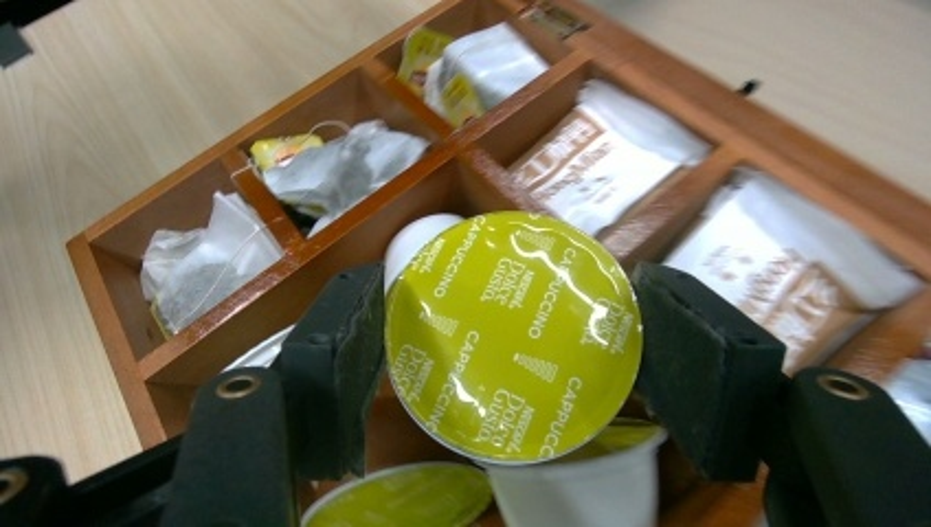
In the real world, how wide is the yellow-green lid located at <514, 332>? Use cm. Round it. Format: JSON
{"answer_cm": 5}
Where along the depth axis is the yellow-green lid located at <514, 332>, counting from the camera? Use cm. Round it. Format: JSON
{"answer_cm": 9}
